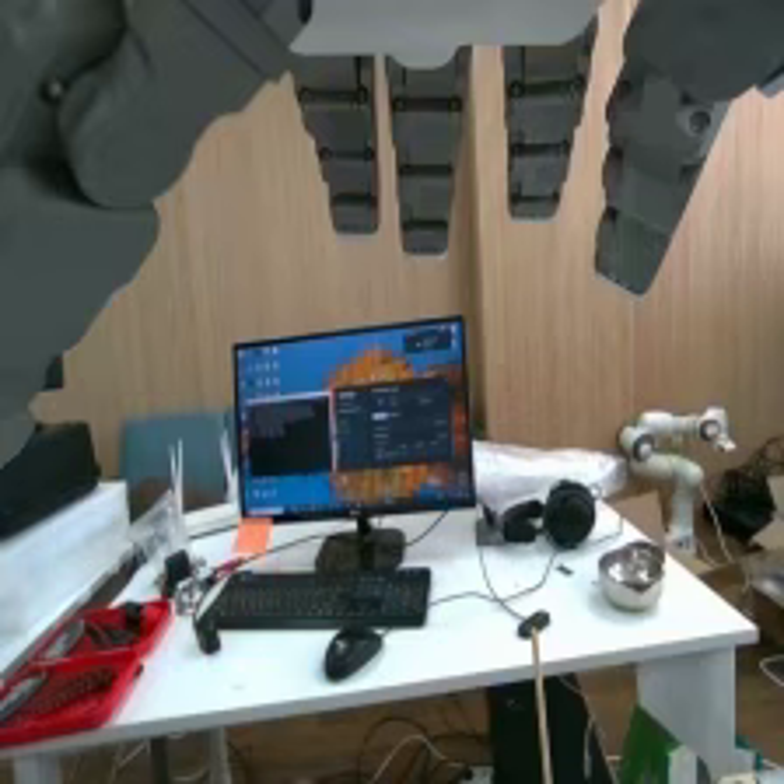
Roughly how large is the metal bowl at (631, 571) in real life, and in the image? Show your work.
True span: about 11.2 cm
Opposite edges: (631, 544), (631, 610)
Span in pixels = 610 - 544 = 66 px
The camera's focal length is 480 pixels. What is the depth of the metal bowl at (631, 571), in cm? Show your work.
Depth = focal length * true span / span in pixels = 480 * 11.2 / 66 = 81.5 cm
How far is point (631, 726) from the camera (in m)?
1.28
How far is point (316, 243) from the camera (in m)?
2.80
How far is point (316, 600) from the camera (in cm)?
94.5
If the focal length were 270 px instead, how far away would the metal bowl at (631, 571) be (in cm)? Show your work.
Depth = focal length * true span / span in pixels = 270 * 11.2 / 66 = 45.8 cm
